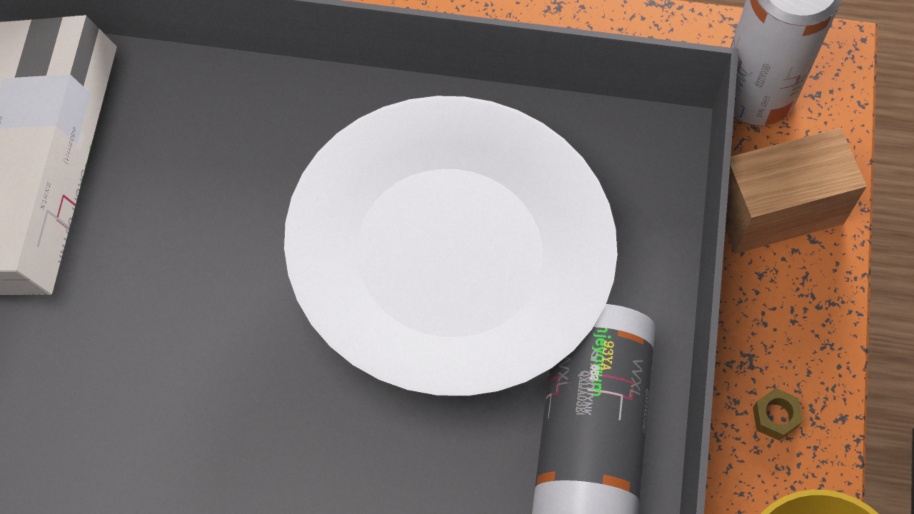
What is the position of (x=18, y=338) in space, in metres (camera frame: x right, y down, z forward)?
(-0.274, 0.051, 0.922)

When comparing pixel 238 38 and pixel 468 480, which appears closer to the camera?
pixel 468 480

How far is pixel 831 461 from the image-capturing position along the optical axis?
898mm

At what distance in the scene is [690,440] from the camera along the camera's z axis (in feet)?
2.879

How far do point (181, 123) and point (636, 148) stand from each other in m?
0.302

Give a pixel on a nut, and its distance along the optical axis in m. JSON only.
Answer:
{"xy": [783, 402], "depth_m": 0.903}

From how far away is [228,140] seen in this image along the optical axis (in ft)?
3.204

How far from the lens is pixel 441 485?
2.913 feet

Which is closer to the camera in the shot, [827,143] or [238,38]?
[827,143]

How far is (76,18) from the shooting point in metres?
0.939

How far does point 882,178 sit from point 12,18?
1307 millimetres

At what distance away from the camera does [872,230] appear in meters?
1.949

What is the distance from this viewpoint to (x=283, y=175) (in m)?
0.967

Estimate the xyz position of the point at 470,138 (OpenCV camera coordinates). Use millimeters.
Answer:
(9, -74, 920)

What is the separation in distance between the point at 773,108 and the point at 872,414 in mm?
989

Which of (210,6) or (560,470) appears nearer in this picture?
(560,470)

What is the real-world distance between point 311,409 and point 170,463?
91 millimetres

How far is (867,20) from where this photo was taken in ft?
6.804

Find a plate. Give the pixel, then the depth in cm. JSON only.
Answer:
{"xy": [450, 245], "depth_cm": 89.6}
